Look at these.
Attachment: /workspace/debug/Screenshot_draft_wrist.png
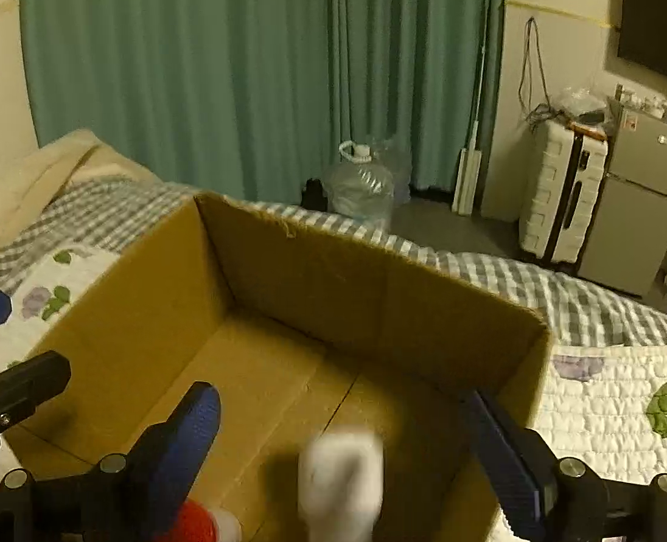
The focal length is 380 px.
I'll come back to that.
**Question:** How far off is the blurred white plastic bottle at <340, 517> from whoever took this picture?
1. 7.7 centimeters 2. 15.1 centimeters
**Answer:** 2

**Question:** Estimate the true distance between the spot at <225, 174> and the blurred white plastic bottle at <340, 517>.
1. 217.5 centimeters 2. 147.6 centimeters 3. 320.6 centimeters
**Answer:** 2

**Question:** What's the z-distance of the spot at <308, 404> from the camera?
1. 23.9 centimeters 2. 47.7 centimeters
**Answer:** 1

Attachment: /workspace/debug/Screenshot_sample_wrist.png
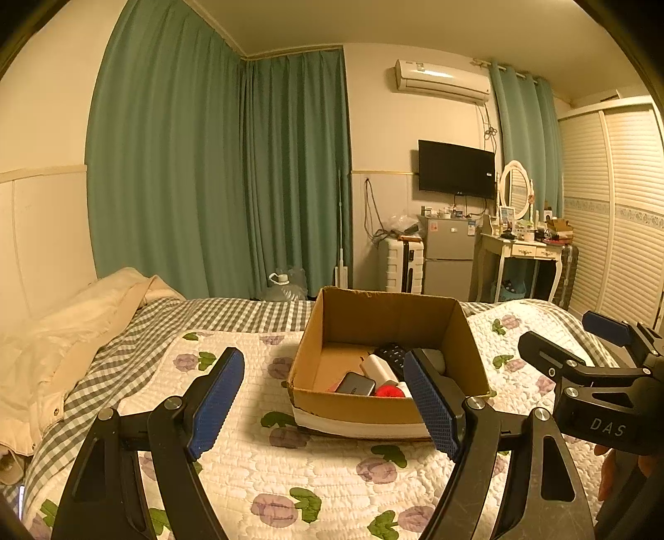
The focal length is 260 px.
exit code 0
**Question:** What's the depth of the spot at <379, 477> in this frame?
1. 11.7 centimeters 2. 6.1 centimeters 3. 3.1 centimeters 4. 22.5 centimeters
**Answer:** 4

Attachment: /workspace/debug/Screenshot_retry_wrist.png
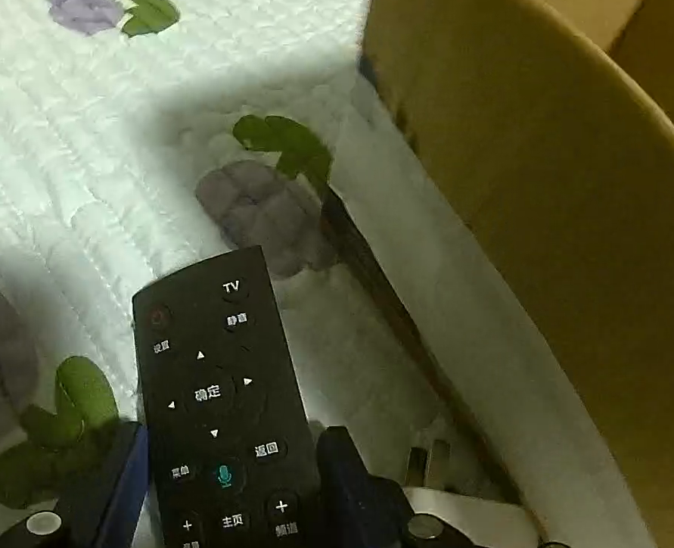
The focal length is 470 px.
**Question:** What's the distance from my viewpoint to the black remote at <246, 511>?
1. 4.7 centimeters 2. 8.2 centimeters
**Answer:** 2

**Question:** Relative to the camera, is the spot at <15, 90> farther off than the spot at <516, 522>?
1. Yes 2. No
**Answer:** 1

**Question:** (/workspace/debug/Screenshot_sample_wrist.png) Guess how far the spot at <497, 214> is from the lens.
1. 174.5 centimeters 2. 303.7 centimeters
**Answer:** 1

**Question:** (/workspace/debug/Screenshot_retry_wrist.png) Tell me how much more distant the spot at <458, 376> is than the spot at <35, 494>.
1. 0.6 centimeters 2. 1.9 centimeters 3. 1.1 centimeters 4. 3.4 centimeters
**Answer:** 4

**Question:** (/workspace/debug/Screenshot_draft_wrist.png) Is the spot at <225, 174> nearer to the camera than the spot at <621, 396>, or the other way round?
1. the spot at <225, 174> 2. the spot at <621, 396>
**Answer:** 2

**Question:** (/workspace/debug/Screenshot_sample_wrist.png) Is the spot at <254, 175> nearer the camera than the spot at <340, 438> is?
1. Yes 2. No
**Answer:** 2

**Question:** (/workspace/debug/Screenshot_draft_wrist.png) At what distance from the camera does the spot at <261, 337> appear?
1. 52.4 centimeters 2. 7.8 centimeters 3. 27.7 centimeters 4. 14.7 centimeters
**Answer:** 3

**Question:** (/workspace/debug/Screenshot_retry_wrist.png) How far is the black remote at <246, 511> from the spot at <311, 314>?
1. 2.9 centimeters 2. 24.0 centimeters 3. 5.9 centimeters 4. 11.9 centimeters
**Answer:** 3

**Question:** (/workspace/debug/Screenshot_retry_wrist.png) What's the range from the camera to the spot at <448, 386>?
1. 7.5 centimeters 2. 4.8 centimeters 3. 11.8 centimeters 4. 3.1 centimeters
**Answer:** 3

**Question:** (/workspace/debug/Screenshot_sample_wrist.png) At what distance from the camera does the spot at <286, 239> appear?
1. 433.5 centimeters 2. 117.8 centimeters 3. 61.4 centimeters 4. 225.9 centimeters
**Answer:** 4

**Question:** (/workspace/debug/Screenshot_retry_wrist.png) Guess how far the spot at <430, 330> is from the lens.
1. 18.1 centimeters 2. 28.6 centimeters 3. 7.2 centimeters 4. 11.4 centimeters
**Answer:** 4

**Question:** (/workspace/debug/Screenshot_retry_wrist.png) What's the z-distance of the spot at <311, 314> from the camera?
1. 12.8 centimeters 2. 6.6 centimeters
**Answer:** 1

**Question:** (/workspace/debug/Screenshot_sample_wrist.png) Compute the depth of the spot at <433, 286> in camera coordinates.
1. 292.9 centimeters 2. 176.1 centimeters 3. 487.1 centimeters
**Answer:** 2

